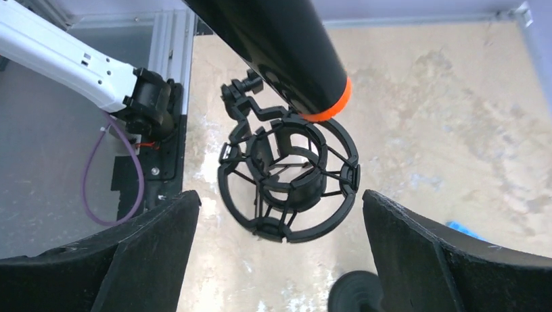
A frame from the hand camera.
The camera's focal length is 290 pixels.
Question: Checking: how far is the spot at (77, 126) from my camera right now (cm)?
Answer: 57.8 centimetres

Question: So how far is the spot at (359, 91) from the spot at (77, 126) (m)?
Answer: 0.559 metres

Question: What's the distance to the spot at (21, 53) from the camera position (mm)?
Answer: 331 millimetres

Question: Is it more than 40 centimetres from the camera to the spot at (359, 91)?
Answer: yes

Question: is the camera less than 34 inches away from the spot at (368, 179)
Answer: yes

